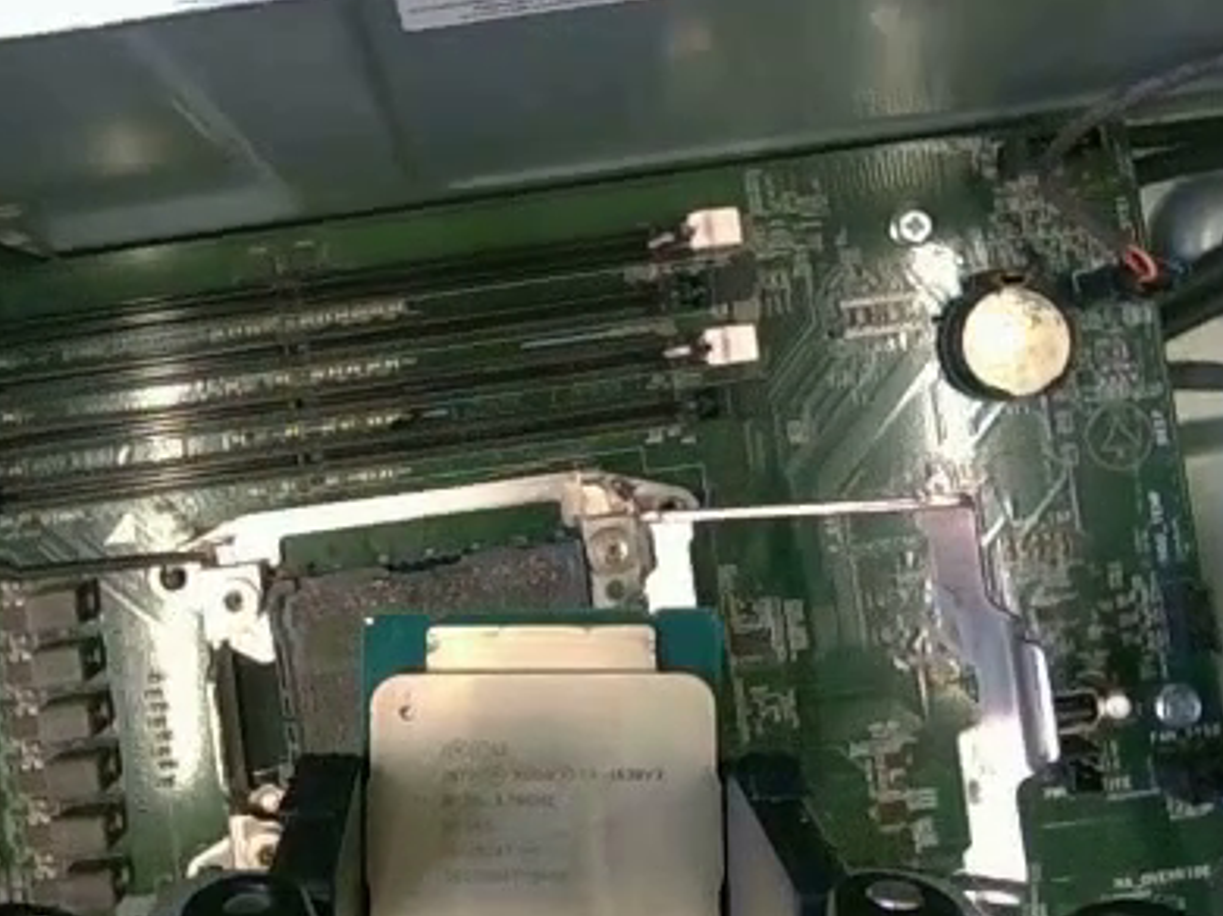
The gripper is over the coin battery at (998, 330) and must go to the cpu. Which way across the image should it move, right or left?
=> left
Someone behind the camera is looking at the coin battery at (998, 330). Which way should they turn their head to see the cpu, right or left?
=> left
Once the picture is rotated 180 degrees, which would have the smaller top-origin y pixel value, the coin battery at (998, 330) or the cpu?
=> the cpu
